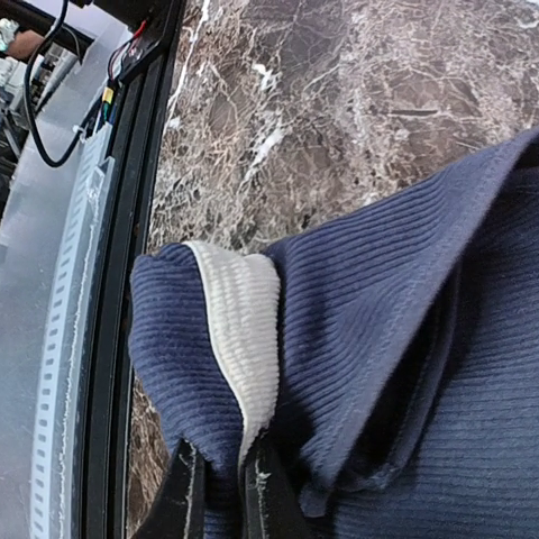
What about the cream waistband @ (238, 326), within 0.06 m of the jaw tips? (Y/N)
Y.

